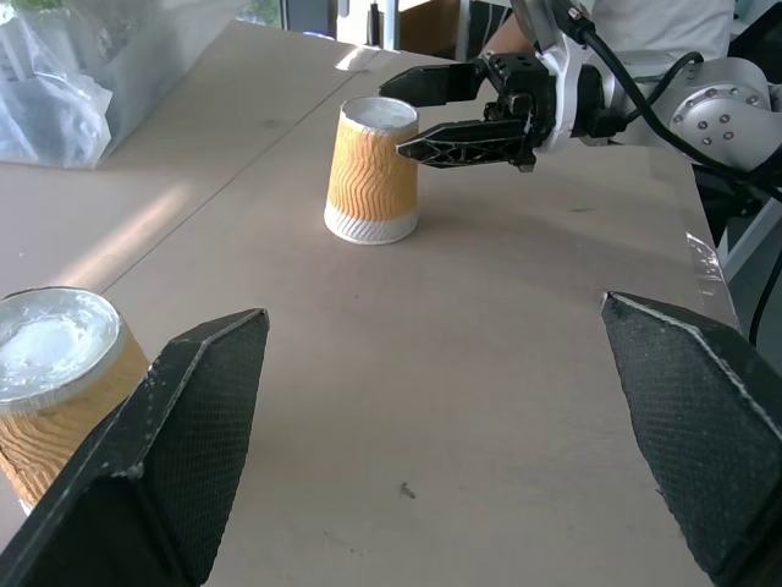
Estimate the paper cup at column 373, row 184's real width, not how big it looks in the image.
5.7cm.
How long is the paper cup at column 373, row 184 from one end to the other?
9.9cm.
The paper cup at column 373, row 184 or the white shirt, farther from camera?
The white shirt.
